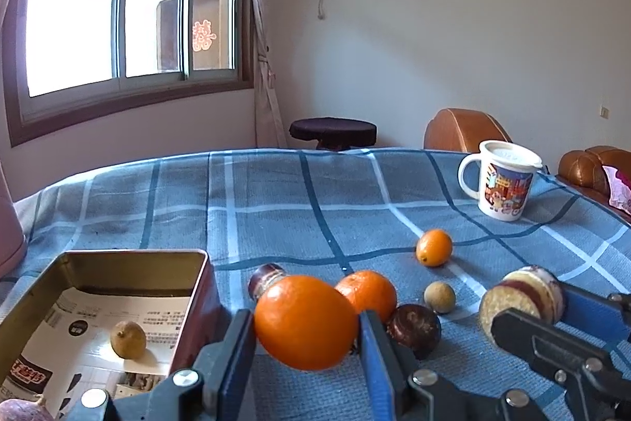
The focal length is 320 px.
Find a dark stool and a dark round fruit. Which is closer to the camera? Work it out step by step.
Dark stool: at (333, 132), depth: about 196.9 cm
Dark round fruit: at (414, 330), depth: about 19.5 cm
Depths: 19.5 < 196.9
Closer to the camera: dark round fruit
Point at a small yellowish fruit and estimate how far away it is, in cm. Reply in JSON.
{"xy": [129, 339], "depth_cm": 17.6}
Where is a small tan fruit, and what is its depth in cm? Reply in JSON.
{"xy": [439, 296], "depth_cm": 23.0}
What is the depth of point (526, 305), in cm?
9.9
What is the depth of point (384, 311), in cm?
20.8
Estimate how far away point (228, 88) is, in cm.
190.4
